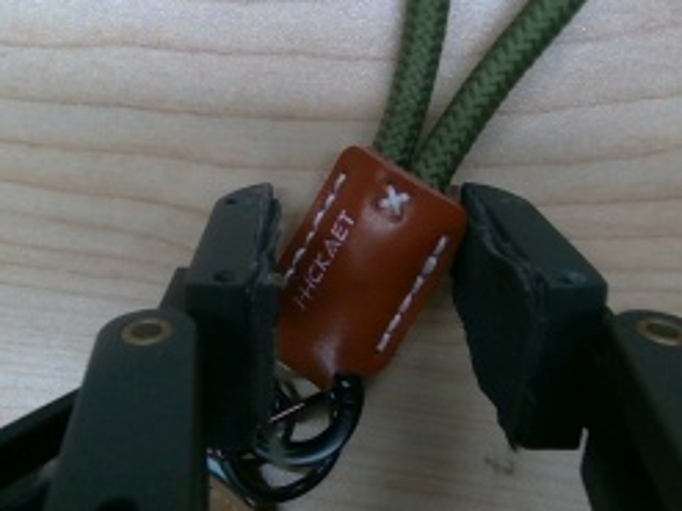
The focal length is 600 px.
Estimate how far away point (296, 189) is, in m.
0.108
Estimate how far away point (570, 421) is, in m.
0.073
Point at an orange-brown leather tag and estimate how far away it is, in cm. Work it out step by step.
Location: (365, 258)
Edge pixels: (300, 371), (413, 178)
Span in the image = sqrt((413 - 300)^2 + (371 - 178)^2) = 224 px
Physical span: about 3.2 cm
Distance from the camera = focal length * physical span / span in the image = 600 * 3.2 / 224 = 8.6 cm
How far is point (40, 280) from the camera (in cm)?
11.1
